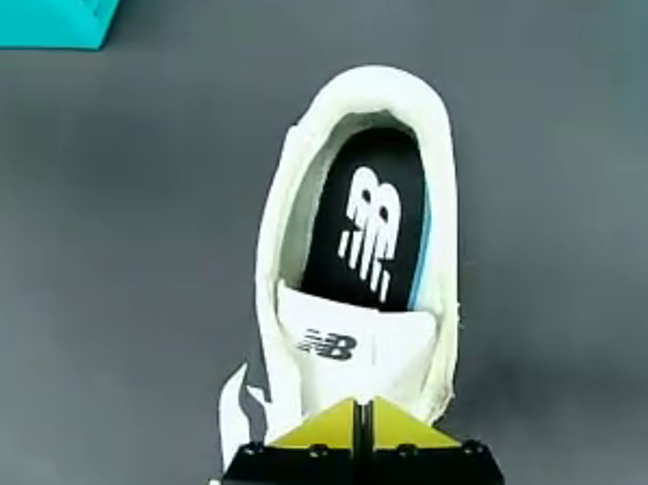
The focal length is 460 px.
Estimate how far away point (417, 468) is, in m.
0.07
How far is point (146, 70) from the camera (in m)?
0.25
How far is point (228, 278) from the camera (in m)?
0.25
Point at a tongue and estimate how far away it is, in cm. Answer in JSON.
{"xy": [363, 354], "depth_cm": 14.2}
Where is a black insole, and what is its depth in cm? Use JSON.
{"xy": [367, 228], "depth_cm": 21.2}
